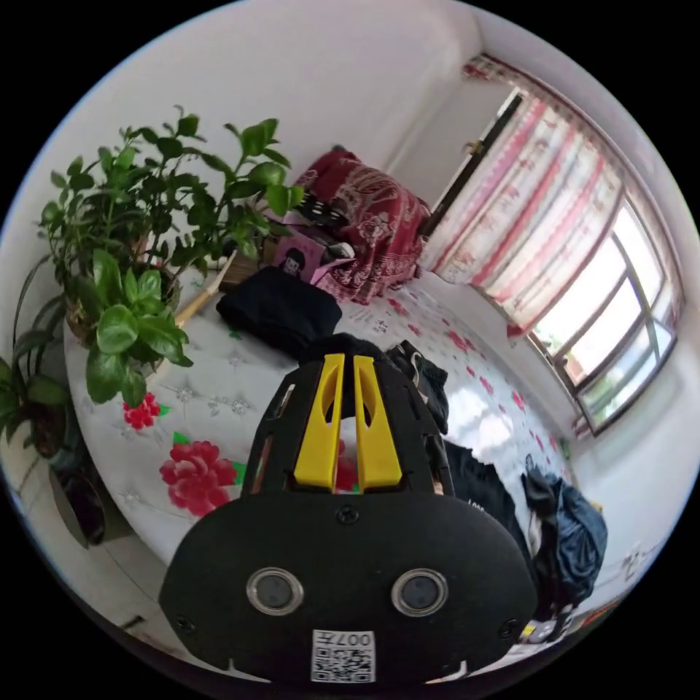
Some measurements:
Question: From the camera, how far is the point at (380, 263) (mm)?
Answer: 803 mm

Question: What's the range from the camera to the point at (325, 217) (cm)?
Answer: 64.0 cm

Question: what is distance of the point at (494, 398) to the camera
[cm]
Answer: 97.5 cm

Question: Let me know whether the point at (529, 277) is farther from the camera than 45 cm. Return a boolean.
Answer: true

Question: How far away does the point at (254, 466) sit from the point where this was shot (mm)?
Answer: 62 mm

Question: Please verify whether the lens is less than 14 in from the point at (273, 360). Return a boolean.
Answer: false

